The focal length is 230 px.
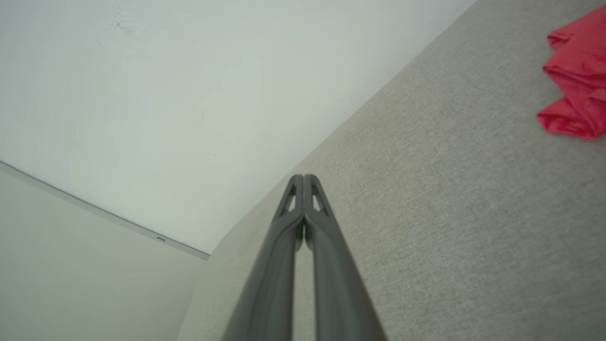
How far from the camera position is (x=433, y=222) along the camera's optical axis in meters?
0.195

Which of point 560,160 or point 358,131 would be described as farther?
point 358,131

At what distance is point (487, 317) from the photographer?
0.459 feet

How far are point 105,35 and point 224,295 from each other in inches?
26.78

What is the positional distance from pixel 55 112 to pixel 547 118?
107.4 cm

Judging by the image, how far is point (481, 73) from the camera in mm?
238

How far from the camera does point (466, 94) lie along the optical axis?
0.785ft

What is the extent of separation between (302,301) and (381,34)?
54.8 centimetres

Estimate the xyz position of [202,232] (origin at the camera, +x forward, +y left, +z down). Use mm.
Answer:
(1035, 446, 292)

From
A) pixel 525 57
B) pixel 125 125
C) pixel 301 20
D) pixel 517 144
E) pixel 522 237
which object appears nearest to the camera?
pixel 522 237

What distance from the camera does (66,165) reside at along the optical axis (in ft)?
2.631

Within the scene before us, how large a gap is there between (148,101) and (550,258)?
0.847 metres

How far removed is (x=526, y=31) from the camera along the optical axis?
0.220 m

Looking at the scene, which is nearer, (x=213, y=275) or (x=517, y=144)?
(x=517, y=144)

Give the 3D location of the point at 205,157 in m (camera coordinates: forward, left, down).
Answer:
(0.773, 0.321, -0.033)

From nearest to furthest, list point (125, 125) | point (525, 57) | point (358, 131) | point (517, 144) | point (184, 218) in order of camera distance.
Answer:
1. point (517, 144)
2. point (525, 57)
3. point (358, 131)
4. point (125, 125)
5. point (184, 218)

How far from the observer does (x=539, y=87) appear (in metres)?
0.181

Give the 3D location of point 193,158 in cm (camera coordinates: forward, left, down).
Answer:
(77.9, 36.5, -3.1)

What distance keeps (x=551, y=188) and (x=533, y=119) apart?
6.2 cm

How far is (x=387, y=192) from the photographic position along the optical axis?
9.90 inches

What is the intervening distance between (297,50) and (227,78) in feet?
0.656

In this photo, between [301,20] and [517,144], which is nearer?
[517,144]

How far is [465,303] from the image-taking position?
152 millimetres
